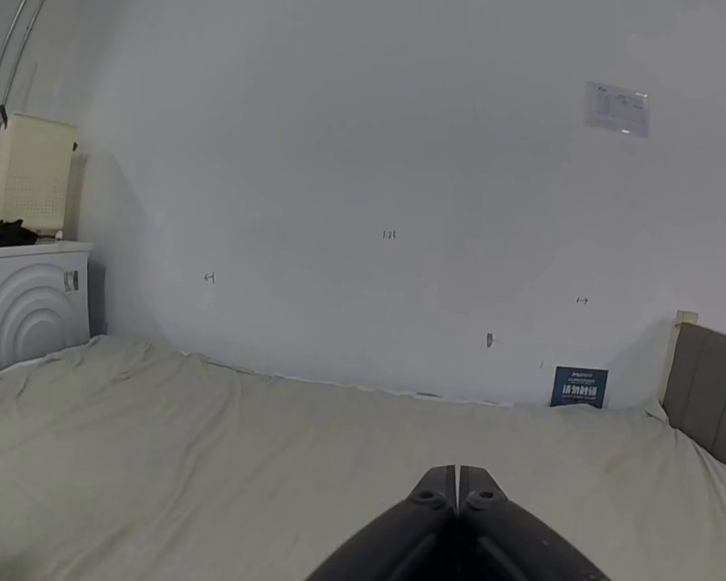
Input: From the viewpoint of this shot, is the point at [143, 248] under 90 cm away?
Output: nope
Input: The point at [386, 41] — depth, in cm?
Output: 110.7 cm
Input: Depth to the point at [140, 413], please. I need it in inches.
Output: 31.2 in
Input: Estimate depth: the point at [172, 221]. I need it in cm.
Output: 136.8 cm
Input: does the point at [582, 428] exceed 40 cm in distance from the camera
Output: yep
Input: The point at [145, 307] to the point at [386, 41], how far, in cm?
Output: 131.8 cm
